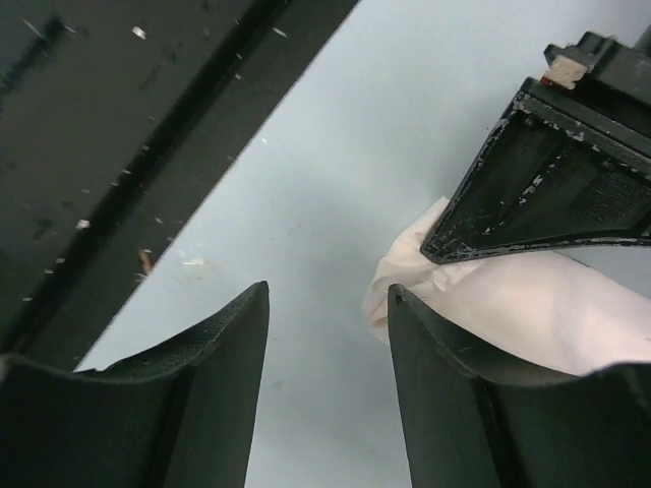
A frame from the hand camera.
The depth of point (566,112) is 13.3cm.
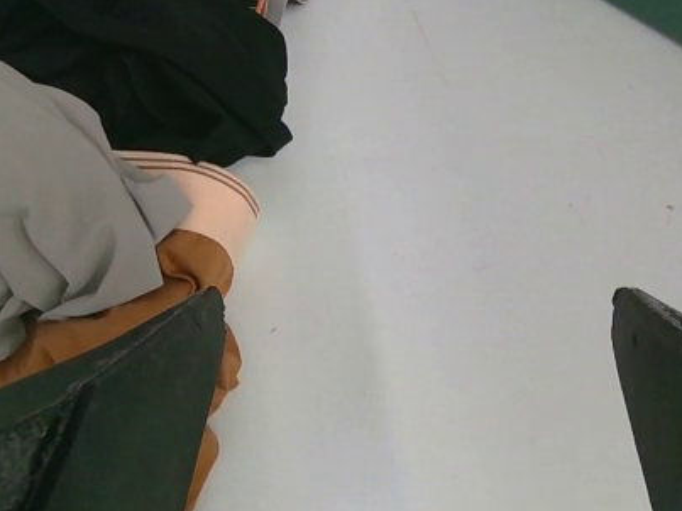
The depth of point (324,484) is 32.9cm.
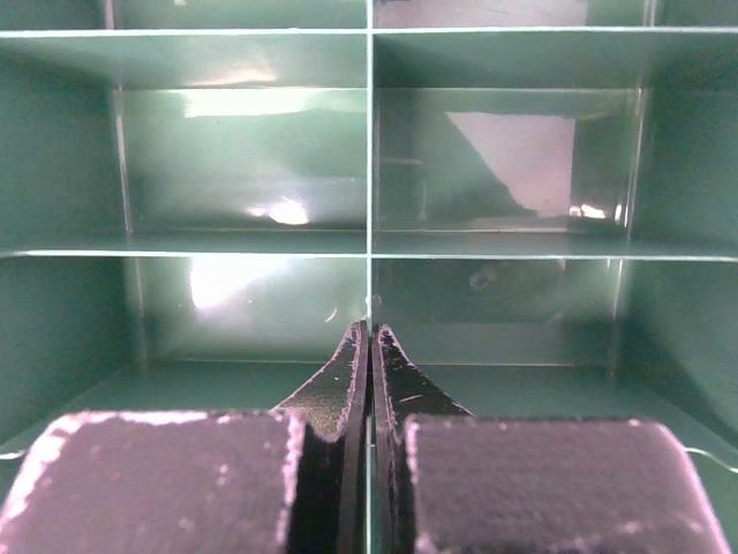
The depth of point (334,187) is 19.4cm.
